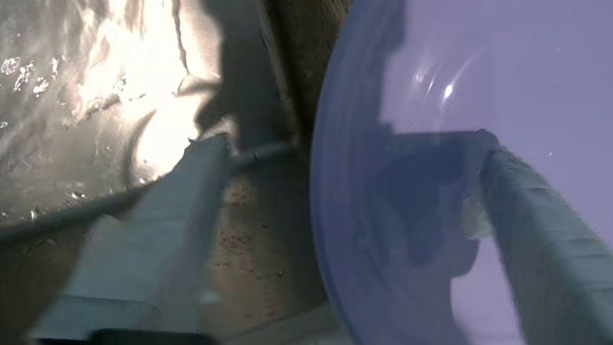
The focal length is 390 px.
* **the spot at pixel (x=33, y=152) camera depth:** 331 millimeters
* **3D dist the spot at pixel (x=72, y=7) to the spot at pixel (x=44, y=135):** 106 millimeters
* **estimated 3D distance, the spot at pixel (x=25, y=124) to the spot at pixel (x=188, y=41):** 147 millimeters
